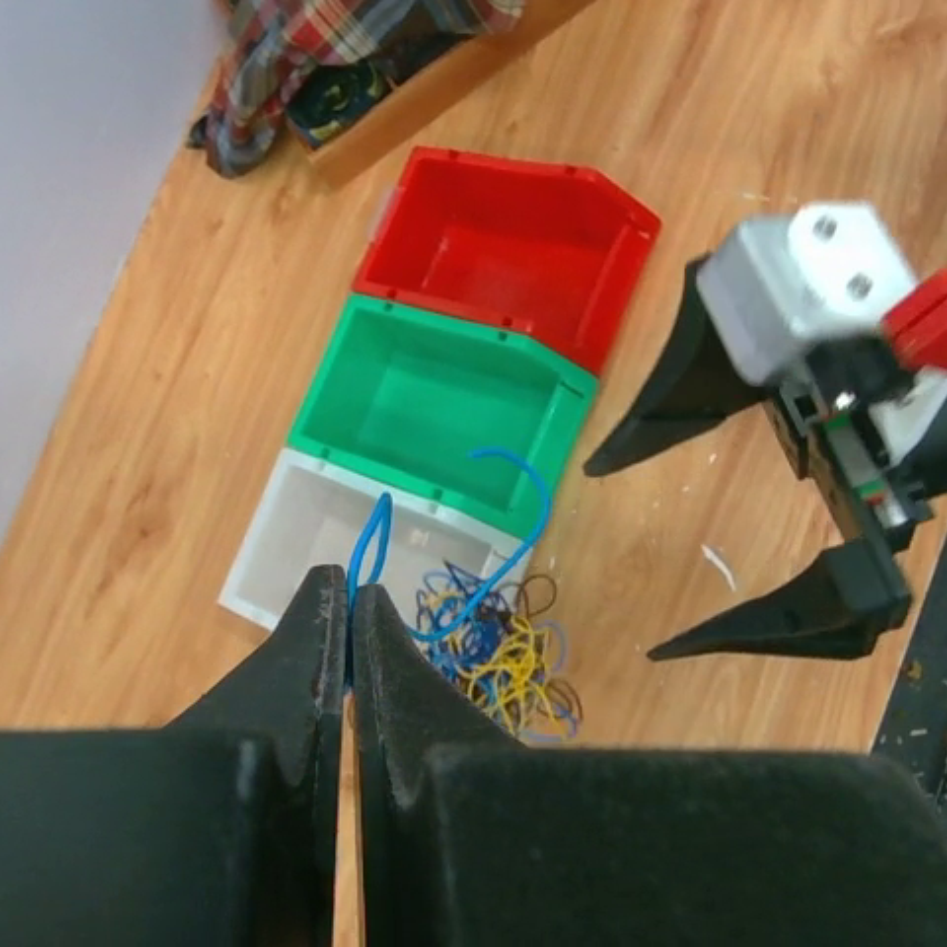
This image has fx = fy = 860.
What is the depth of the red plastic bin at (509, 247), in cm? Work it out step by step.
Real size ≈ 18.4 cm
Edge pixels: (389, 200), (635, 287)
Size in pixels = √((635 − 389)² + (287 − 200)²) = 261 px
Depth = focal length × real size / size in pixels = 860 × 18.4 / 261 = 60.6 cm
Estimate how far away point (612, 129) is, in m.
0.647
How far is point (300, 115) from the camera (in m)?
0.693
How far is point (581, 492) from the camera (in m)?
0.591
